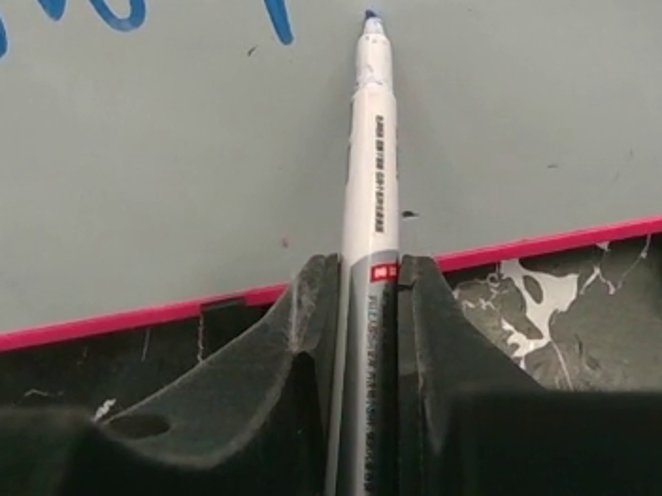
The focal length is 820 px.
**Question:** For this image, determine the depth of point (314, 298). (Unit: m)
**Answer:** Depth: 0.120 meters.

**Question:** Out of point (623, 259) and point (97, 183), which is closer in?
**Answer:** Point (97, 183) is closer to the camera.

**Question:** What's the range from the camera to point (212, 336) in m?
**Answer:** I'd say 0.250 meters.

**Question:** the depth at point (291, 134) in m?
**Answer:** I'd say 0.205 meters.

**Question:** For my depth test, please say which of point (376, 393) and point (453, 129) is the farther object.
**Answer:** Point (453, 129) is more distant.

